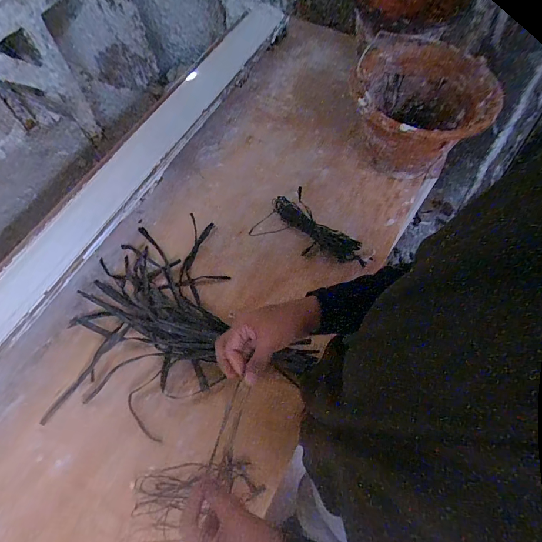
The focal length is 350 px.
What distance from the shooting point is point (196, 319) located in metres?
0.584

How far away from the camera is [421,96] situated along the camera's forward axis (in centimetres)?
74.9

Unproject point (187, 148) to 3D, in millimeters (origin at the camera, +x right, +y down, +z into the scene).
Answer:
(-176, -259, 750)

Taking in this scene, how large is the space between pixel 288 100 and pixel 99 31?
1668 millimetres

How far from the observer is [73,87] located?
150.7 centimetres

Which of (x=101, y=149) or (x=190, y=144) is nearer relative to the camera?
(x=190, y=144)

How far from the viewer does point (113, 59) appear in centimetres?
206.0

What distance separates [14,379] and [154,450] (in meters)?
0.261

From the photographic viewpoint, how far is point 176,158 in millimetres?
743

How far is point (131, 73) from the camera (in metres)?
2.091

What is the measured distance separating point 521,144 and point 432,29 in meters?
0.338

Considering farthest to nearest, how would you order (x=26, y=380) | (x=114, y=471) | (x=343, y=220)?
(x=343, y=220) → (x=26, y=380) → (x=114, y=471)

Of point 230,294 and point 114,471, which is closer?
point 114,471

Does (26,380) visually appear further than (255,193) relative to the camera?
No

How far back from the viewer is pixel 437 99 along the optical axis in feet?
2.462

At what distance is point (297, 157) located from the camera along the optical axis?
773 mm

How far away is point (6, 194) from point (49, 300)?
164.9cm

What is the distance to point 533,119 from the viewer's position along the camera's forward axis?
790 millimetres

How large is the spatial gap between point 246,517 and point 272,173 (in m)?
0.613

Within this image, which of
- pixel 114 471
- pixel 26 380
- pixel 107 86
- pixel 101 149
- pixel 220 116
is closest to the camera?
pixel 114 471

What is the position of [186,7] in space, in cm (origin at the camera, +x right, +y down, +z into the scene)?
(-38.7, -119.8, 161.3)

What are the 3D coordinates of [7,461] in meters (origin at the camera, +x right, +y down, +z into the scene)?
(-0.387, 0.280, 0.521)

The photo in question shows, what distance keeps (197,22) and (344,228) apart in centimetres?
148.9
